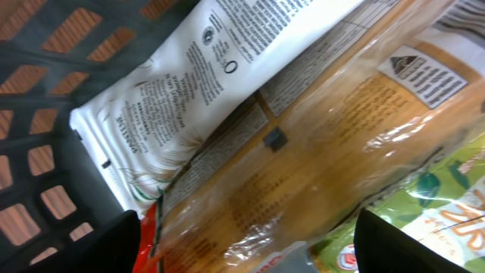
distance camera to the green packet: 4.0 inches
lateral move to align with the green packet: 3.2 inches to the right
